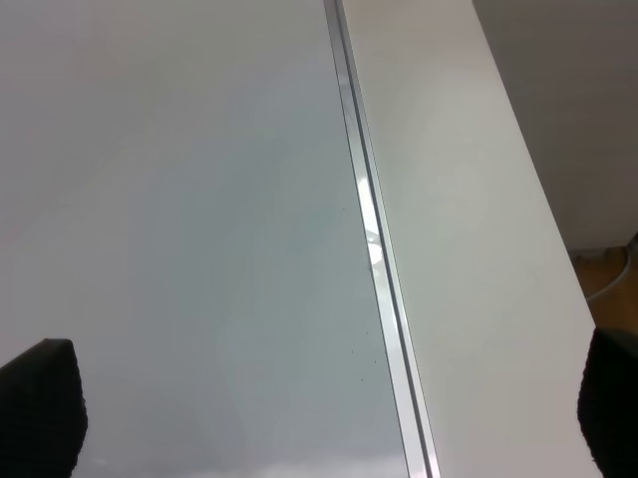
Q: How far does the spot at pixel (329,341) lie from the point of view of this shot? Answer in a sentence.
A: The camera sees the spot at pixel (329,341) at a depth of 38.5 cm.
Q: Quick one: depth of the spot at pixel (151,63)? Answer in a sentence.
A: The spot at pixel (151,63) has a depth from the camera of 52.7 cm.
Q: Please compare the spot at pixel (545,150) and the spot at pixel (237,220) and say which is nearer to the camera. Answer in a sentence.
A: In the comparison between the spot at pixel (545,150) and the spot at pixel (237,220), the closer to the camera is the spot at pixel (237,220).
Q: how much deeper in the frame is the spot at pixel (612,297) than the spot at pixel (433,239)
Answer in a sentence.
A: Depth-wise, the spot at pixel (612,297) exceeds the spot at pixel (433,239) by 118.4 cm.
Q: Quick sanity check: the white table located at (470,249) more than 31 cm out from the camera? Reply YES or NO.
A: YES
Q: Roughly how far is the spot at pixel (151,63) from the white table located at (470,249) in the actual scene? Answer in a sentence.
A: A string stretched from the spot at pixel (151,63) to the white table located at (470,249) would measure 31.3 cm.
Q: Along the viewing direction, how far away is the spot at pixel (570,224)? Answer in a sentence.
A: Seen from the camera, the spot at pixel (570,224) lies at a depth of 141.1 cm.
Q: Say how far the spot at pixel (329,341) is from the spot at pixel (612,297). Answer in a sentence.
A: The vector from the spot at pixel (329,341) to the spot at pixel (612,297) has a length of 146.1 cm.
